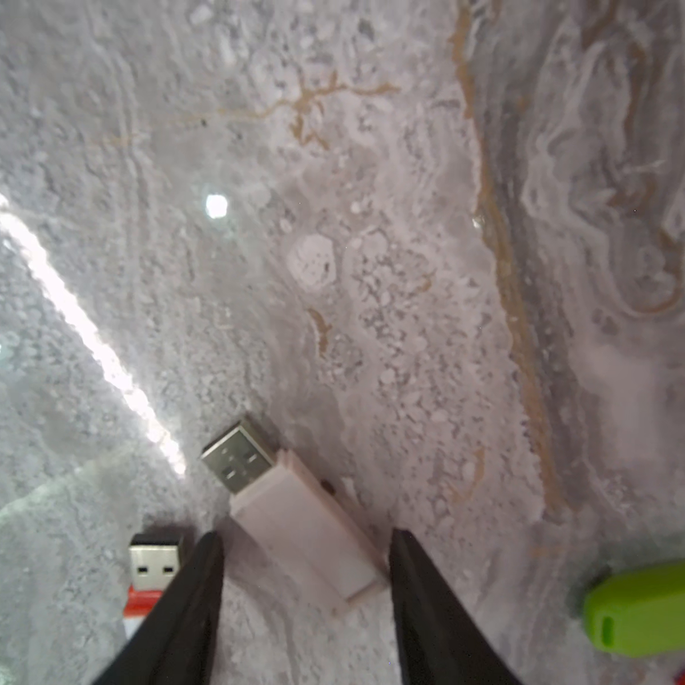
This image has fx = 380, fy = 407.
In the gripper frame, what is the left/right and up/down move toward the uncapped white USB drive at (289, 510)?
4 mm to the left, 17 mm up
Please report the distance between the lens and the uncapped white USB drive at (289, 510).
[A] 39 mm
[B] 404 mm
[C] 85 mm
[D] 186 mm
C
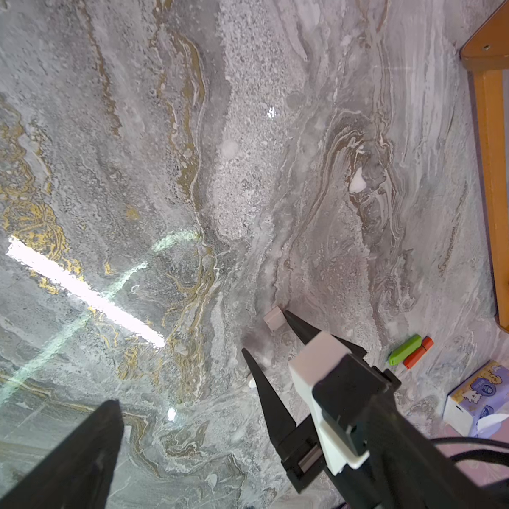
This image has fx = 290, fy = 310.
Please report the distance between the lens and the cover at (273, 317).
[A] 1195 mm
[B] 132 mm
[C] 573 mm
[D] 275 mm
D
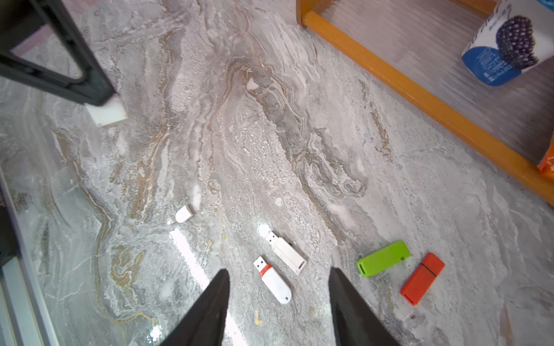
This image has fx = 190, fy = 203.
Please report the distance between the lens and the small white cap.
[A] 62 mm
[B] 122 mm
B
